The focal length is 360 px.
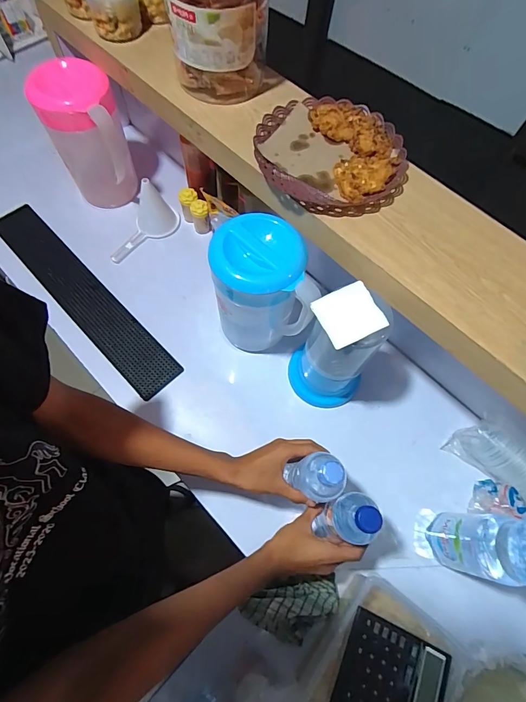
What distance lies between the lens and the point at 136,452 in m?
0.48

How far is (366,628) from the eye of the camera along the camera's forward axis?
1.608 feet

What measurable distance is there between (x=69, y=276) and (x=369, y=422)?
730 mm

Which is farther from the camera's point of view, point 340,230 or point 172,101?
point 172,101

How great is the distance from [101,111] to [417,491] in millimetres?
917

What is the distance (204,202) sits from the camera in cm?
80.2

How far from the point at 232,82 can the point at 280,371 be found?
0.51 m

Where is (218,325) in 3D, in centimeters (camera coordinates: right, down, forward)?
(-9.7, -5.5, 77.6)

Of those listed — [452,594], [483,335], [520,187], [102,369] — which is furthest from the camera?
[520,187]

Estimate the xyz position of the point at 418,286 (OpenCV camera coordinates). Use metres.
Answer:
(0.212, -0.087, 0.485)

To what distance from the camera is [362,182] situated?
53.3 cm

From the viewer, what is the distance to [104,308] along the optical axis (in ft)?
2.56

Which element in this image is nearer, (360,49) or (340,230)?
(340,230)

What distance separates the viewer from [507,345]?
0.46 metres

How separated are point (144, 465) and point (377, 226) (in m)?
0.48

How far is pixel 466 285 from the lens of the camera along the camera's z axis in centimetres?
49.4

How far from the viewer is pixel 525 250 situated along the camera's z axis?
20.99 inches

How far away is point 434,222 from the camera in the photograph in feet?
1.75

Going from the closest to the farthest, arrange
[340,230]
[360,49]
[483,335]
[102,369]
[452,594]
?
[483,335]
[340,230]
[452,594]
[102,369]
[360,49]

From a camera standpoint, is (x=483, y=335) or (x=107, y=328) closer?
(x=483, y=335)

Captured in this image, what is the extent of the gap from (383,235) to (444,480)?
0.47m

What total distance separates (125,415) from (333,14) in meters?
2.13

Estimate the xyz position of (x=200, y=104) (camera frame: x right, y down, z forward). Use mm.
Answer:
(-108, -425, 616)
